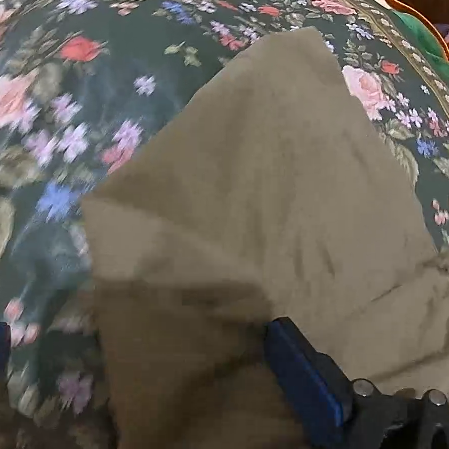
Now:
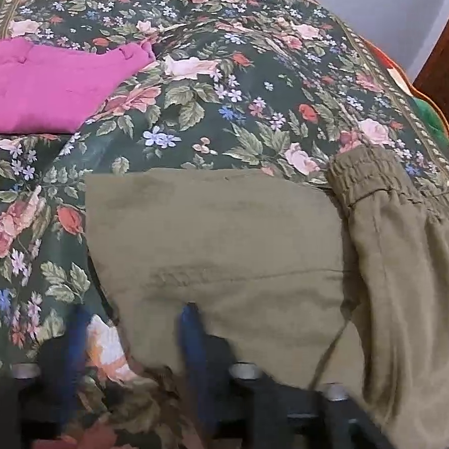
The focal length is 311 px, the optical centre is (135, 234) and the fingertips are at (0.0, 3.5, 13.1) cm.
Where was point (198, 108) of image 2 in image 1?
[3, 212]
